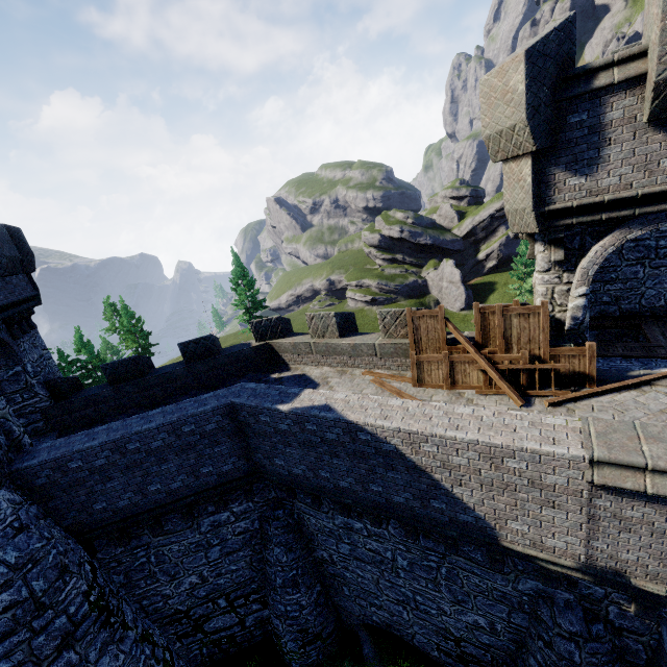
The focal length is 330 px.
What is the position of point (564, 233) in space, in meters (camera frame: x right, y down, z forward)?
(5.38, -2.32, 7.77)

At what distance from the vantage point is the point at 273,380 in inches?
498

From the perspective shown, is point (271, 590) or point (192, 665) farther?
point (192, 665)

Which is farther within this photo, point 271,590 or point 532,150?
point 271,590

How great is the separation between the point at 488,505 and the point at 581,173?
717 cm

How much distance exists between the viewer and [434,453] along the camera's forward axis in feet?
22.0

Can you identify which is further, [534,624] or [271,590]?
[271,590]

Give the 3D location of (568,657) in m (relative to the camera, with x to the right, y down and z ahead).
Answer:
(4.95, 6.82, 7.03)

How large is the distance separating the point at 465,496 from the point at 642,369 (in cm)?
605

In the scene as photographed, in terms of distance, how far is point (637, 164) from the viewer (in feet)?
21.7

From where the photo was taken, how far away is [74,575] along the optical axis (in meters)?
8.38

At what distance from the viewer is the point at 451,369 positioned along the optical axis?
9.47m

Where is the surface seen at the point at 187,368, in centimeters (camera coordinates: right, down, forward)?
(-580, 138, 1321)

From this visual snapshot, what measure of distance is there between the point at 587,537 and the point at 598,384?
4.07m

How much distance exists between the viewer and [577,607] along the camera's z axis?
701 cm

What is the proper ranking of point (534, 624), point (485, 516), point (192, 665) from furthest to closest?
point (192, 665) → point (534, 624) → point (485, 516)

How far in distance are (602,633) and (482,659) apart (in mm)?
4205

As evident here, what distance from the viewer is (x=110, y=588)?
9570mm

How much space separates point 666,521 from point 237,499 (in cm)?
1063

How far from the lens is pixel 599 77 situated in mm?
6422

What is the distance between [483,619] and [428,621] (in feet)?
6.51

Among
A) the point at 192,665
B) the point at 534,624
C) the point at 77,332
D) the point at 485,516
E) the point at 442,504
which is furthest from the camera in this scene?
the point at 77,332

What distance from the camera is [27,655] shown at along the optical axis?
739 centimetres
